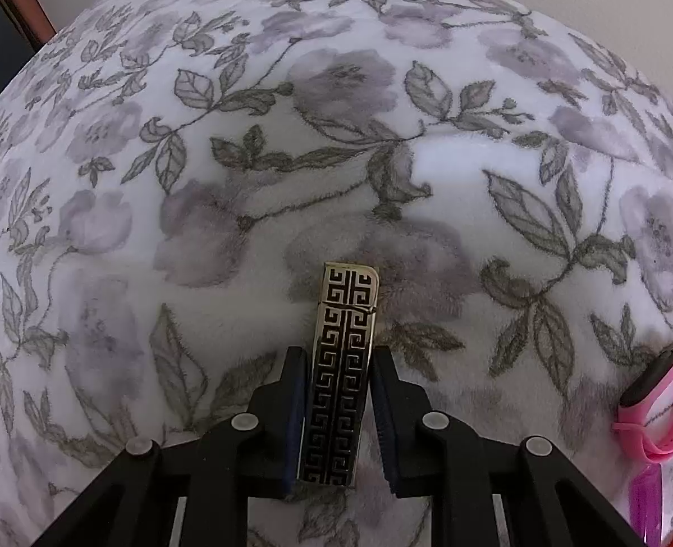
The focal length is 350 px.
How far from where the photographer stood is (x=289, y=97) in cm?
17.2

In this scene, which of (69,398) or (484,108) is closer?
(69,398)

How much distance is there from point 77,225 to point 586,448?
0.283 m

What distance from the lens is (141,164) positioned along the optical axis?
0.167 metres

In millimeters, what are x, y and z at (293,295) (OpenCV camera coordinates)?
(-17, 9, 136)

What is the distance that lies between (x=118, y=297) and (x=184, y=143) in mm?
90

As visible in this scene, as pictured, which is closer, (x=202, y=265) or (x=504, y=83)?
(x=202, y=265)

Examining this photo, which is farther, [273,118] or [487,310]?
[273,118]

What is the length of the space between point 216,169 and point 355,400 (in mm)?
125

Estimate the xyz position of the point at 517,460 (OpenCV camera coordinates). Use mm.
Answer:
(43, 44, 65)

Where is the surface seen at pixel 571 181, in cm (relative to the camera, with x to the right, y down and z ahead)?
(11.9, -4.6, 14.1)

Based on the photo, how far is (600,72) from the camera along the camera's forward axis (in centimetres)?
16.8

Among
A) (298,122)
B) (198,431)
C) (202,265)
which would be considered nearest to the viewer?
(198,431)

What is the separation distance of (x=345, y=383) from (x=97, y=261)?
0.449 feet

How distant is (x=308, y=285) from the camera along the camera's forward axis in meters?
0.137

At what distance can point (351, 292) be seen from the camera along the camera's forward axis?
0.118 meters

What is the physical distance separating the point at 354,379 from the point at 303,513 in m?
0.060

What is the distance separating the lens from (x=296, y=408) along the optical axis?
85mm

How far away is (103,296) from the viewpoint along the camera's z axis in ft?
0.449

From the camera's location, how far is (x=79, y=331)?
13.6cm

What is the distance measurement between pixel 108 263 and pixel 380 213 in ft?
0.443

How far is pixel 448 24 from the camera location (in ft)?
0.614

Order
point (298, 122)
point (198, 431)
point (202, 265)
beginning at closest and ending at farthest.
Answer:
point (198, 431)
point (202, 265)
point (298, 122)
